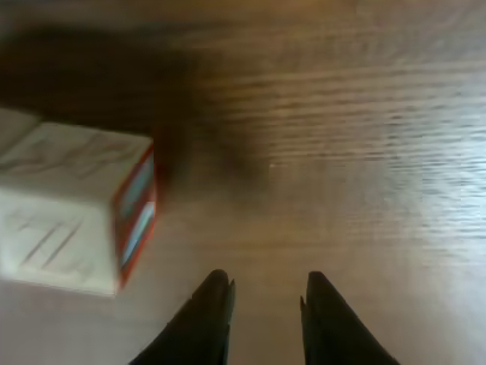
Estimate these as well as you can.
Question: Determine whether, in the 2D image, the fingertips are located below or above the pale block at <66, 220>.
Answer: below

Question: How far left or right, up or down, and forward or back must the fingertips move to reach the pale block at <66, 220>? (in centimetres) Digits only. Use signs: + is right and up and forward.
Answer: (-4.2, +2.3, -0.3)

